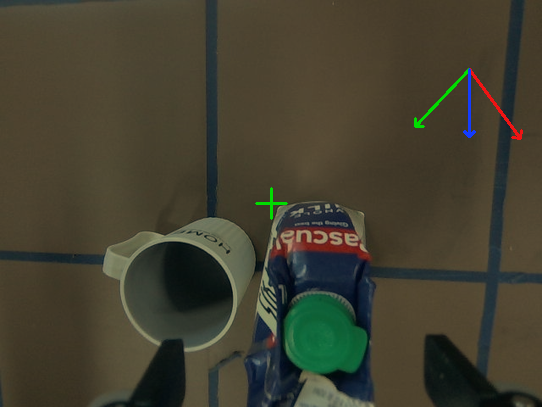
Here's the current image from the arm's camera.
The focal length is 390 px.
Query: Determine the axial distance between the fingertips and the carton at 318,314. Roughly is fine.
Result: 6 millimetres
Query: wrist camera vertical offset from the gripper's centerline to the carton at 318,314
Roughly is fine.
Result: Up by 11 millimetres
